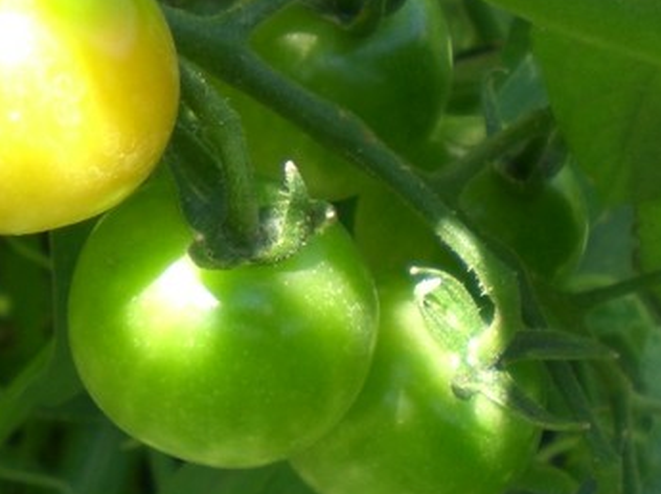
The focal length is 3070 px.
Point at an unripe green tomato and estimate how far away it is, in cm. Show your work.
Pixel: (217, 337)
Opposite edges: (71, 299), (366, 376)
Span in pixels = √((366 − 71)² + (376 − 299)²) = 305 px
Physical span ≈ 2.6 cm
Distance from the camera = focal length × physical span / span in pixels = 3070 × 2.6 / 305 = 26.2 cm
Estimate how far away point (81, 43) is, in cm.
23.5
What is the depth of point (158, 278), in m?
0.265
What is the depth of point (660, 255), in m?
0.305
